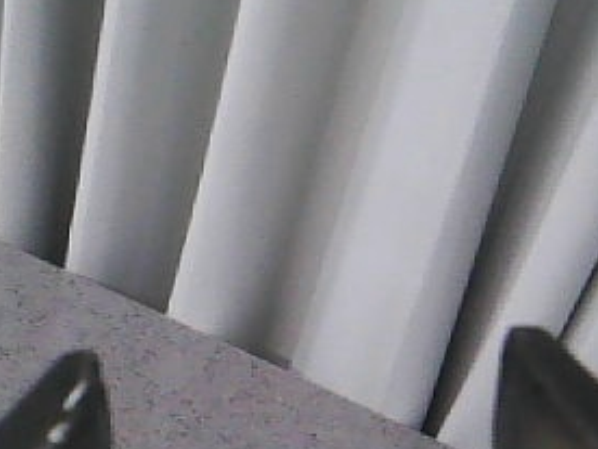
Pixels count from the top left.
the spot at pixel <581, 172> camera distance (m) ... 0.581
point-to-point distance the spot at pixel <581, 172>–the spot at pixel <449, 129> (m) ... 0.075
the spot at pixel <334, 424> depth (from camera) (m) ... 0.676
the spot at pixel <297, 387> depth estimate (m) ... 0.698
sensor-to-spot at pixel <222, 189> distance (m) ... 0.675
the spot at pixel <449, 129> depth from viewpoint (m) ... 0.598
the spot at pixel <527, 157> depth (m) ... 0.631
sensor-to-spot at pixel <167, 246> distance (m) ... 0.767
